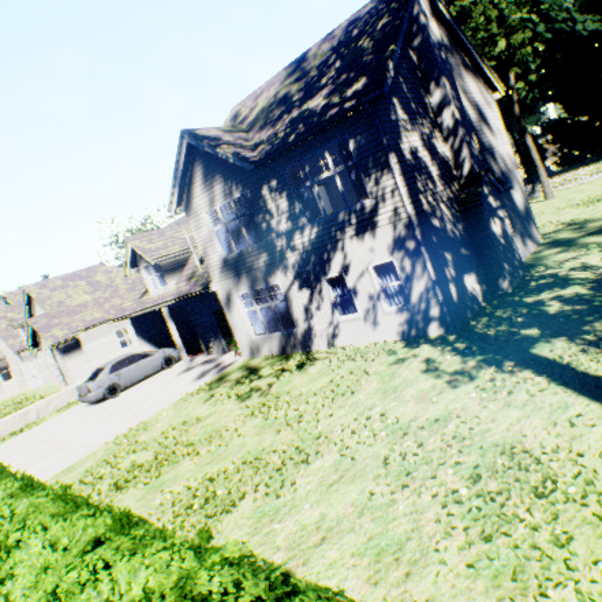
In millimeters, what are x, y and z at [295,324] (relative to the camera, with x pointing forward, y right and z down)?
(16508, -148, 779)

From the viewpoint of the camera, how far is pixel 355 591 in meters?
5.37

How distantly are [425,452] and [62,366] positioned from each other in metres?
30.9

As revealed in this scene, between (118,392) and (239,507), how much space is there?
52.9 feet

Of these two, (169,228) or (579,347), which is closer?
(579,347)

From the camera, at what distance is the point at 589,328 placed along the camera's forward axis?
9089mm

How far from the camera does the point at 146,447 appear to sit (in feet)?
43.3

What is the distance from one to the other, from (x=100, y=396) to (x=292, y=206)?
13885 mm

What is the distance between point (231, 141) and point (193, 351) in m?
14.6

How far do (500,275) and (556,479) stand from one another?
371 inches

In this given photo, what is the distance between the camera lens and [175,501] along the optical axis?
941 cm

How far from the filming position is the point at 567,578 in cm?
434

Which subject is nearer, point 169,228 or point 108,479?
point 108,479

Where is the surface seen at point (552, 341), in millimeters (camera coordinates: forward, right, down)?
(9200, 5491, 867)

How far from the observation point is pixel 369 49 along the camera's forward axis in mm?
12621

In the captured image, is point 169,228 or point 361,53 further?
point 169,228

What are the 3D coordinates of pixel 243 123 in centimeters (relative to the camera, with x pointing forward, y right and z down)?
(1850, -244, -773)

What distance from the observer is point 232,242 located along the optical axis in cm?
1732

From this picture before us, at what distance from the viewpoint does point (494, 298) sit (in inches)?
540

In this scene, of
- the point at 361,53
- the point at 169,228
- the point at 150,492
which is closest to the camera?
the point at 150,492

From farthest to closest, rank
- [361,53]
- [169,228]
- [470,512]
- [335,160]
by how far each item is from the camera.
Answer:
[169,228] → [335,160] → [361,53] → [470,512]

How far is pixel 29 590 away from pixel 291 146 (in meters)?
11.4

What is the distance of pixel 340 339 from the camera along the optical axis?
50.1ft
